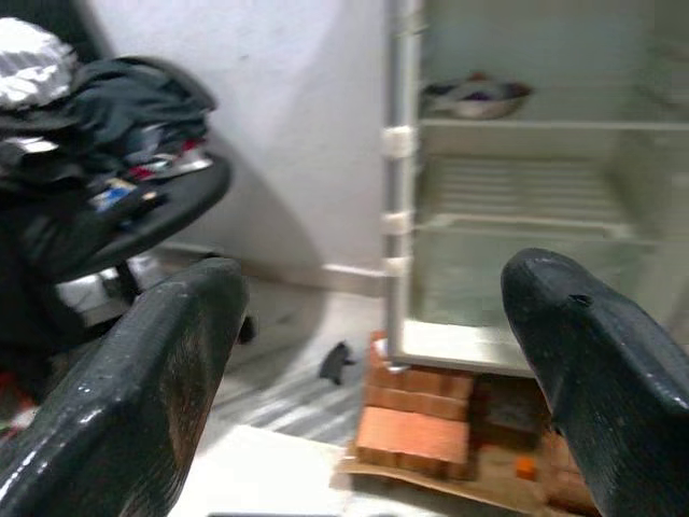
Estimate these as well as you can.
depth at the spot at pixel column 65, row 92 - 84.7 centimeters
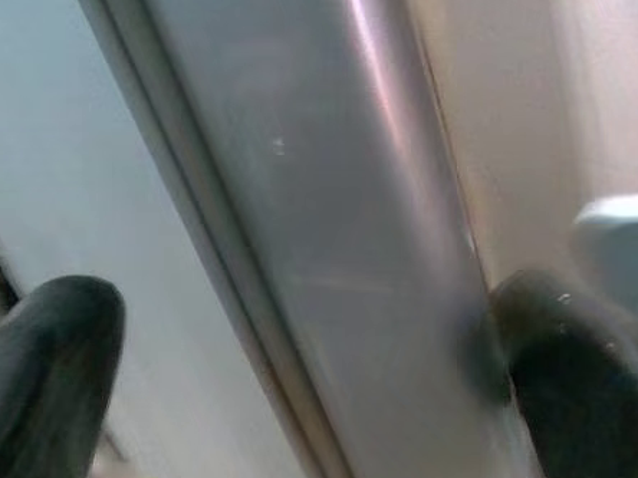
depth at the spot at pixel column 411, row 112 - 8.5 centimeters
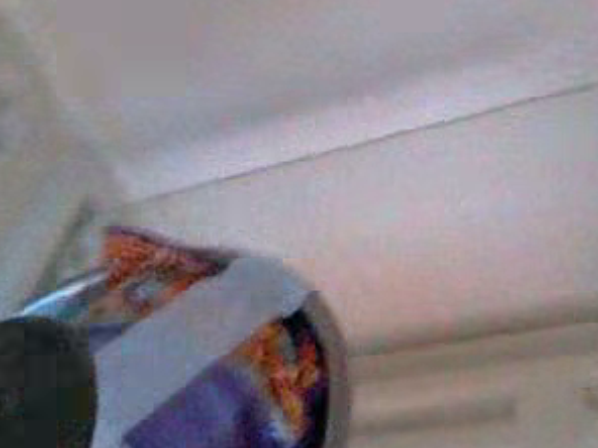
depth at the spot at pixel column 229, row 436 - 16.5 centimeters
